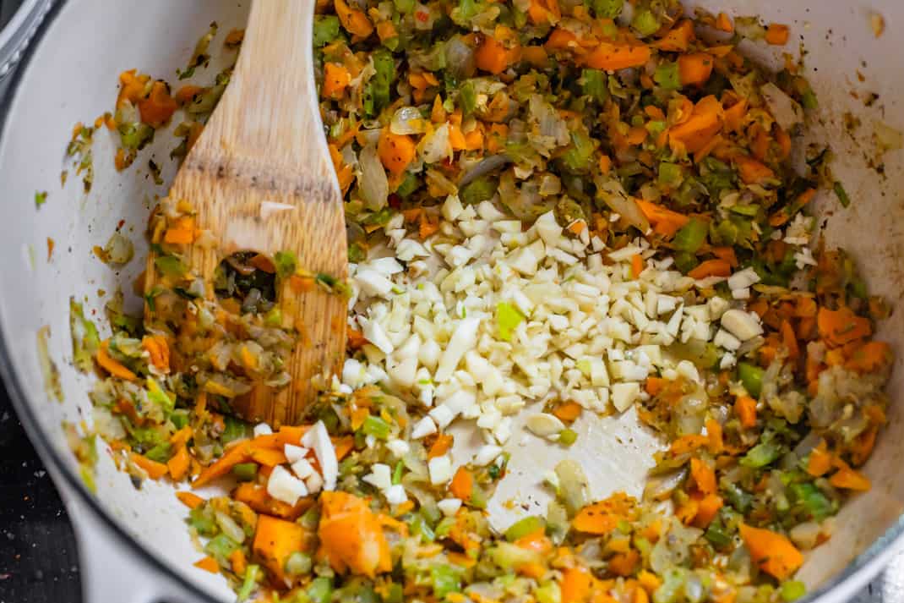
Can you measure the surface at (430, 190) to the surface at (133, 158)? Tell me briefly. Around 0.092 m.
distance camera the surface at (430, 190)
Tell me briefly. Around 0.469 m.
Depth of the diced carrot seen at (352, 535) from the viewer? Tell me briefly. 0.393 m or so.
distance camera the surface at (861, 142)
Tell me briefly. Roughly 0.439 m from the viewpoint.
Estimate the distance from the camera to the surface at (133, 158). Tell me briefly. It's 0.435 m away.
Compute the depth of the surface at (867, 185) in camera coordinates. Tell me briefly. Its depth is about 0.439 m.
